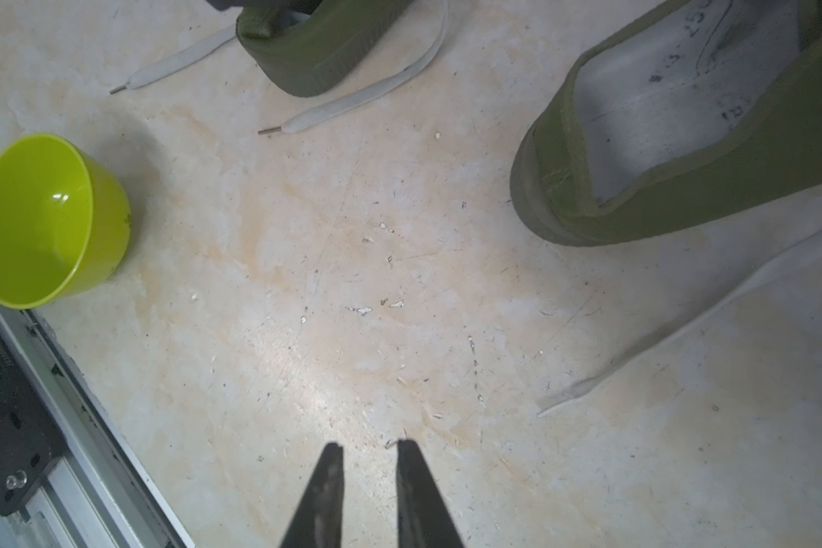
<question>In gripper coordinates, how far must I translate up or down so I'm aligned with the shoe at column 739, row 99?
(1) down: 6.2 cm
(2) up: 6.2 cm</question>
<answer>(2) up: 6.2 cm</answer>
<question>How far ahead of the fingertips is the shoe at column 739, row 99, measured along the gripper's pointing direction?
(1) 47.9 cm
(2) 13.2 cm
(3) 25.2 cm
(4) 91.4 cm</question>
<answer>(2) 13.2 cm</answer>
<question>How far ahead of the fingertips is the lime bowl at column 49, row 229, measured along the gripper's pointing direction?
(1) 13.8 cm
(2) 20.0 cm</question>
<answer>(2) 20.0 cm</answer>
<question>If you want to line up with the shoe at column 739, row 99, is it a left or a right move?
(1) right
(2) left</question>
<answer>(1) right</answer>
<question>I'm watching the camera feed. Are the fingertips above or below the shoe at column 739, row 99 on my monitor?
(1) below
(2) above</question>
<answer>(1) below</answer>
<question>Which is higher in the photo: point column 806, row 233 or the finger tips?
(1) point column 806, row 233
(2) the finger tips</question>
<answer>(1) point column 806, row 233</answer>
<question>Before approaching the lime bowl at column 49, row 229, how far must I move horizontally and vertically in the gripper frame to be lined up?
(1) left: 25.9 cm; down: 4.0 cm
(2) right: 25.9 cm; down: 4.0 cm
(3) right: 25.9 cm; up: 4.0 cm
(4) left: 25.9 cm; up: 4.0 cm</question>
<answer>(1) left: 25.9 cm; down: 4.0 cm</answer>
